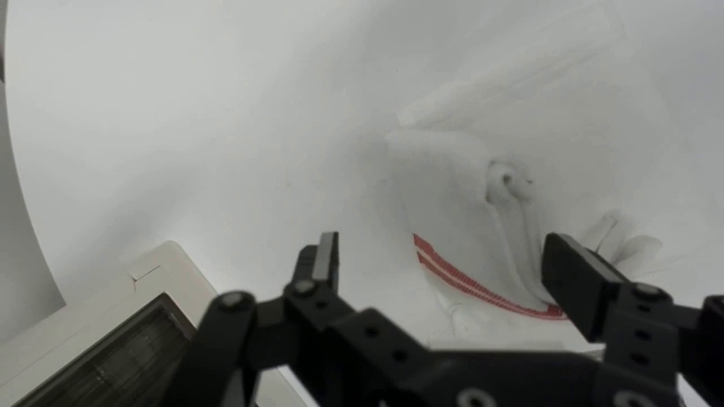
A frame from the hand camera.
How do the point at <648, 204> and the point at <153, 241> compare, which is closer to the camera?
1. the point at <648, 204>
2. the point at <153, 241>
1
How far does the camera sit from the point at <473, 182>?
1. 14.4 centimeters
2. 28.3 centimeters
2
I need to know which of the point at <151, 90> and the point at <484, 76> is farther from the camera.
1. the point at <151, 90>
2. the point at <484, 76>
1
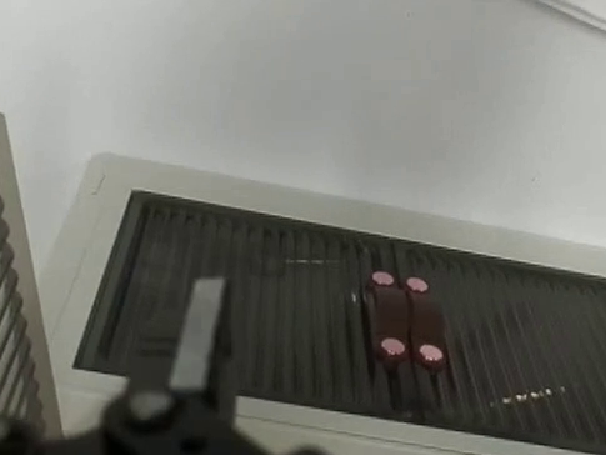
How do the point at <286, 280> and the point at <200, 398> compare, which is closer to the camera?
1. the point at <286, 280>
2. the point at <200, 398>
2
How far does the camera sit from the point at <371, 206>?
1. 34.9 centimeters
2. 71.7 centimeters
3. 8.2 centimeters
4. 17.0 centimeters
2
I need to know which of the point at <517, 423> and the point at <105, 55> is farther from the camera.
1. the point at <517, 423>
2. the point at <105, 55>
2
